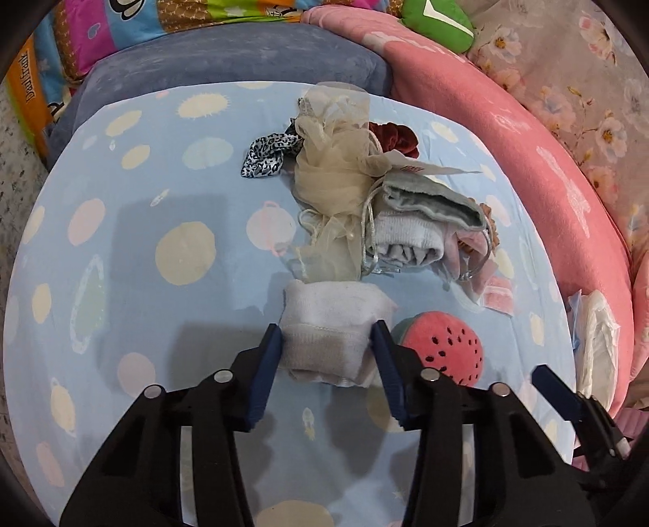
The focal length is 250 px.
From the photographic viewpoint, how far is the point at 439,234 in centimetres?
14.7

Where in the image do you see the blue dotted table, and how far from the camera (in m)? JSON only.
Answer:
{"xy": [162, 211], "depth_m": 0.159}

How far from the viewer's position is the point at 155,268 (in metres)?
0.141

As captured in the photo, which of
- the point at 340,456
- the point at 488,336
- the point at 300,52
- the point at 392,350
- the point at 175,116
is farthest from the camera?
the point at 300,52

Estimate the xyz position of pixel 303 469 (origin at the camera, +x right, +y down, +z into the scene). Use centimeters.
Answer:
(-1.3, 12.4, 11.1)

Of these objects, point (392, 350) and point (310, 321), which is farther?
point (310, 321)

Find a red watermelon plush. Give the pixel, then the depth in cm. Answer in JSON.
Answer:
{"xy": [441, 350], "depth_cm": 12.6}

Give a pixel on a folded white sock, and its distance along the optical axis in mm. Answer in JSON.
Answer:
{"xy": [328, 328], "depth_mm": 119}

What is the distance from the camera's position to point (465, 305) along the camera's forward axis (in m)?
0.184

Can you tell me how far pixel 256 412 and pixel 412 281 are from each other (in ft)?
0.482

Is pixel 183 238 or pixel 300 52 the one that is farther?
pixel 300 52

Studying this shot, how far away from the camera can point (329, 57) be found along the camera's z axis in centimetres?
41.1

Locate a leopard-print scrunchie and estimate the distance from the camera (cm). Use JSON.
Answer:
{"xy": [266, 156], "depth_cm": 18.2}

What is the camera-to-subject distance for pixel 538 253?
25.5cm

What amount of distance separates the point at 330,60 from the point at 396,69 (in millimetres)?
182

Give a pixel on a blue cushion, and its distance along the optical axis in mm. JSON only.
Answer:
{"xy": [227, 61], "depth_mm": 304}

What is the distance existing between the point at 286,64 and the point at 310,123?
1.248 feet

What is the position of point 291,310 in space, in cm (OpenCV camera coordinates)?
(-1.8, 2.5, 12.8)

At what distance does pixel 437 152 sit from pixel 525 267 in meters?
0.183

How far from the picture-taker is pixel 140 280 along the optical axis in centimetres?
13.5

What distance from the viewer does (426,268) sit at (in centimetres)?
18.9

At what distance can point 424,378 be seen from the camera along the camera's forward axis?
7.3 cm
